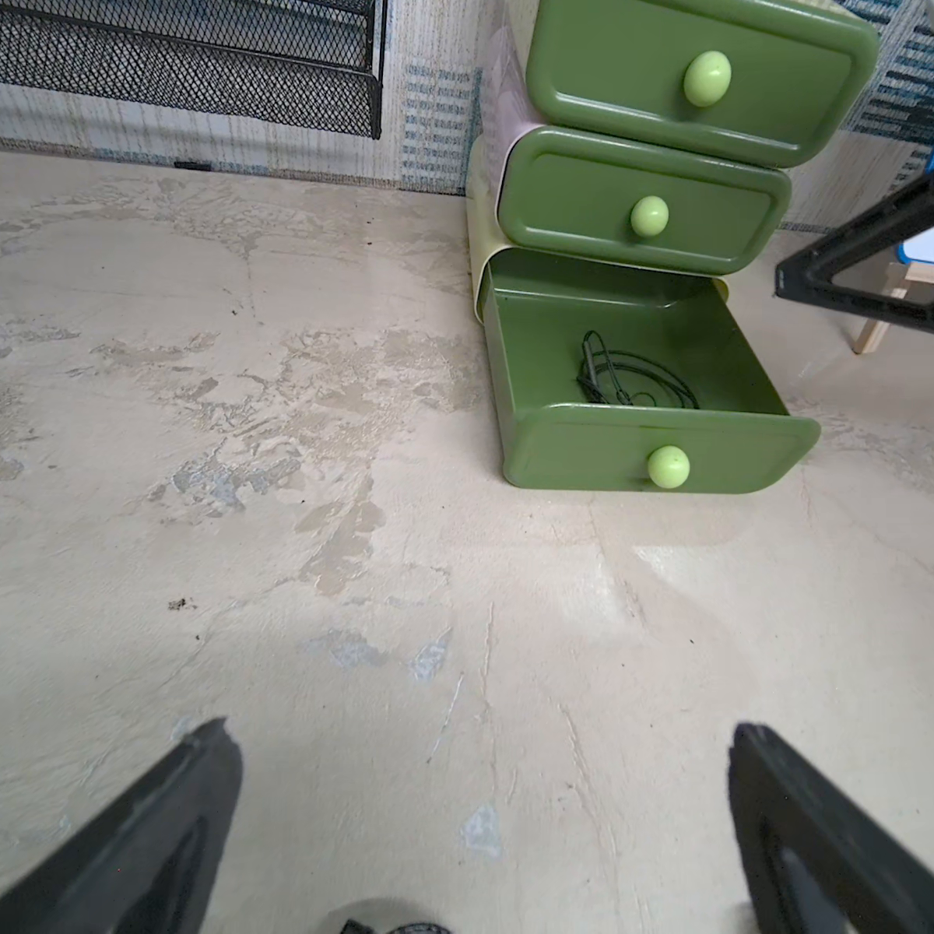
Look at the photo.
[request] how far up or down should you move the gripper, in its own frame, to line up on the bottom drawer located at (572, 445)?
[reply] Down: 44 mm
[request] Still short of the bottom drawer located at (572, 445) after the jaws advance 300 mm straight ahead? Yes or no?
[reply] No
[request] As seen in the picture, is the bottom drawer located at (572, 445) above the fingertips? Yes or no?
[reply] Yes
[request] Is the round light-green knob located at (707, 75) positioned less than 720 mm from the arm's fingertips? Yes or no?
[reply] Yes
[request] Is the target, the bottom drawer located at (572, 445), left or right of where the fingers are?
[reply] Right
